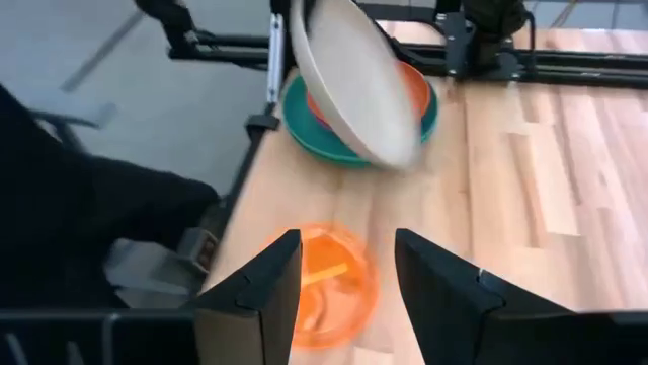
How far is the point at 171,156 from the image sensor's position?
5.043ft

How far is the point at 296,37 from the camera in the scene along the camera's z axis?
311 mm

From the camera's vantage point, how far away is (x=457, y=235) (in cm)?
44.0

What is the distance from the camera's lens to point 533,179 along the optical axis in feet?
1.58

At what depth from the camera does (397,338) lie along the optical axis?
37.4cm

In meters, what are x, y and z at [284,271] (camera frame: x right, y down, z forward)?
(-0.009, 0.020, 0.074)

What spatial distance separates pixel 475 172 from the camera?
49.6 cm

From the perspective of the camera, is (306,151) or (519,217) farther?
(306,151)

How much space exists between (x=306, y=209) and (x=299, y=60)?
225 mm

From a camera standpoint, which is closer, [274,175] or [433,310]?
[433,310]

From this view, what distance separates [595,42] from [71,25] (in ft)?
9.87

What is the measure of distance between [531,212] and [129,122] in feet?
6.00

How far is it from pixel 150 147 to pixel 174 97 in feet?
1.19

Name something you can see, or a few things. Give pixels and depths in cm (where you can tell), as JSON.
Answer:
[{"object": "teal plate", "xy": [303, 121], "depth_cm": 55.6}, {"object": "orange-red plate", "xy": [414, 86]}]

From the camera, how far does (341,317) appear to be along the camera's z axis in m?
0.39

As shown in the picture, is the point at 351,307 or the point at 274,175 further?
the point at 274,175

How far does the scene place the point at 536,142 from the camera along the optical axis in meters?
0.52

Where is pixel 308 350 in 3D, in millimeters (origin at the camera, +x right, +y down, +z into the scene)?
(-18, 190, 373)
